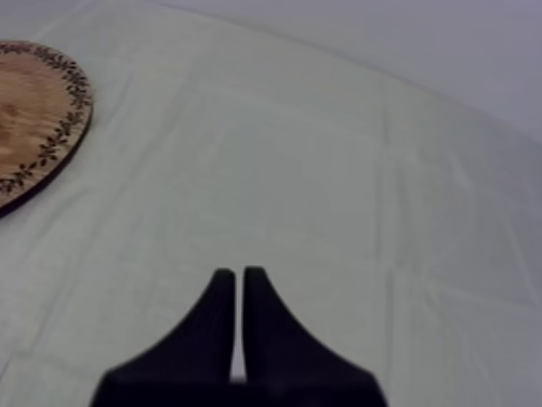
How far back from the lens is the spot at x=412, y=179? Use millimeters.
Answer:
448mm
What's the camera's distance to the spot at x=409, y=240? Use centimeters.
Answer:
38.3cm
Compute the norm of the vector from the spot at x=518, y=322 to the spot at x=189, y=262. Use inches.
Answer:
12.3in
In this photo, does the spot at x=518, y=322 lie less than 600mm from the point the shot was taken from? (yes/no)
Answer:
yes
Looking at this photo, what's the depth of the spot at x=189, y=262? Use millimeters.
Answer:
309mm
